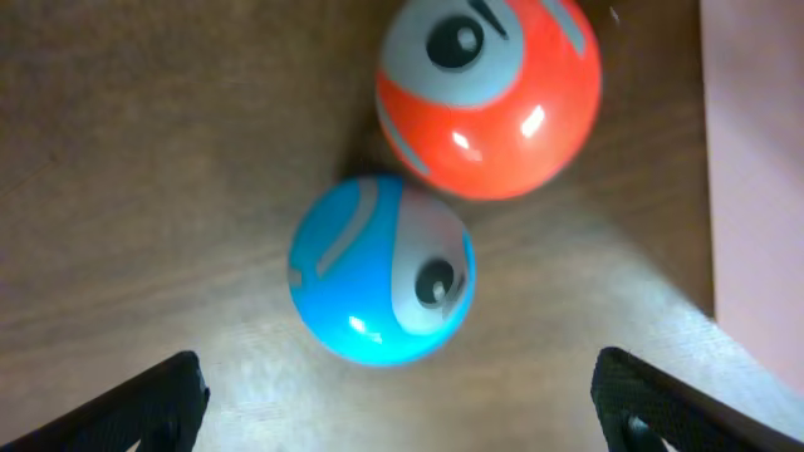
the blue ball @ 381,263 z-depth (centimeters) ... 10.7
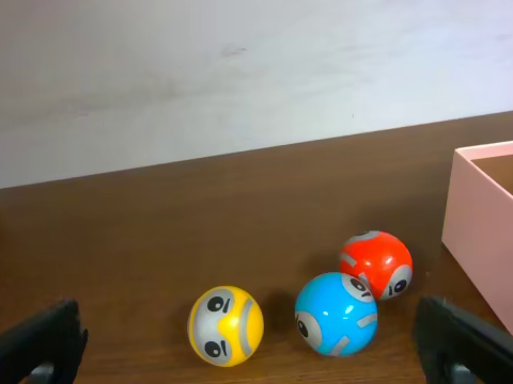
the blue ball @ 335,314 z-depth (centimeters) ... 23.3
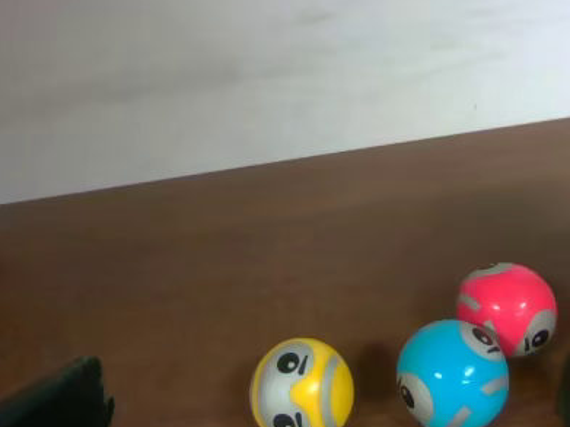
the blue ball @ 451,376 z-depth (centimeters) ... 23.3
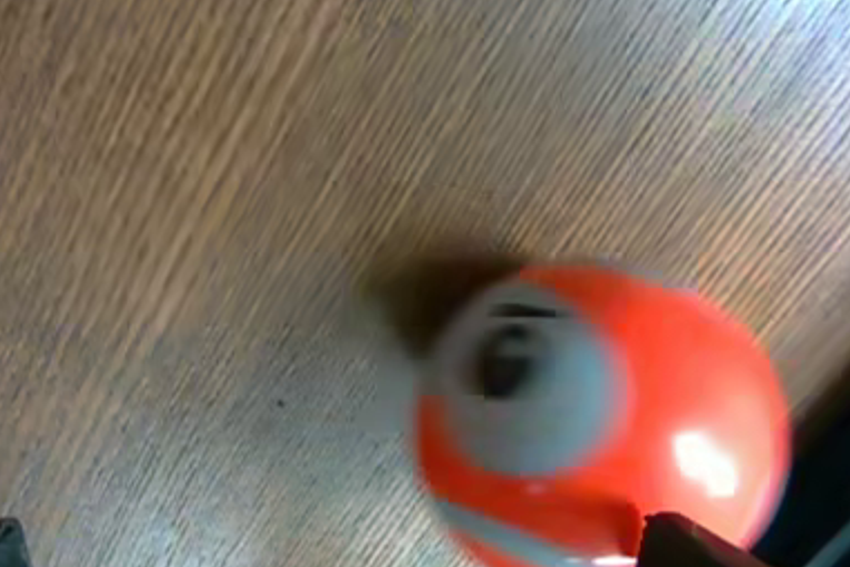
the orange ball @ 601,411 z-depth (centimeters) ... 10.7
